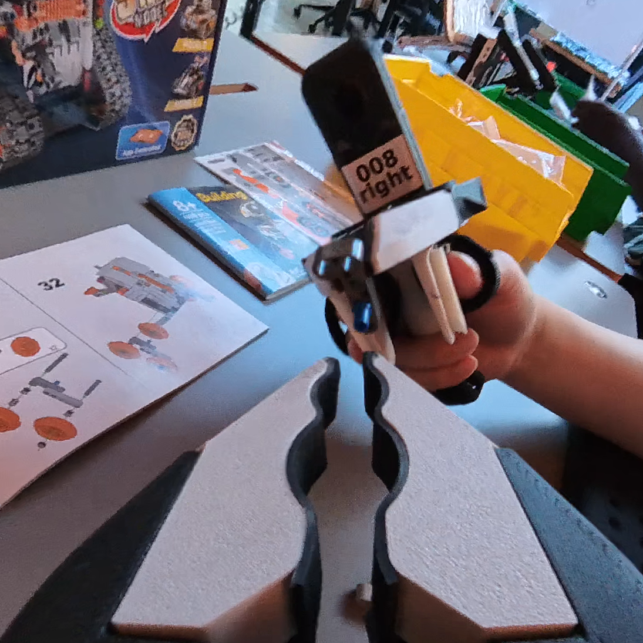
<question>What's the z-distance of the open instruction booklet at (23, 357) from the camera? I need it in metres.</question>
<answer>Around 0.238 m.</answer>
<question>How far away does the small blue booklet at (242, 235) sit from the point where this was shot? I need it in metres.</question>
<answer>About 0.396 m from the camera.</answer>
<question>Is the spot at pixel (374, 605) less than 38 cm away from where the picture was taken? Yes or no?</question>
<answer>yes</answer>
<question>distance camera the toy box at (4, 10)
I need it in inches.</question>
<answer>It's about 11.3 in away.</answer>
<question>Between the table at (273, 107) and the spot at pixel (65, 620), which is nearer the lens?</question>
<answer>Looks like the spot at pixel (65, 620).</answer>
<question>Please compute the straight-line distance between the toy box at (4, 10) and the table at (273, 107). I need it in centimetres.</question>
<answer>About 39.6 cm.</answer>
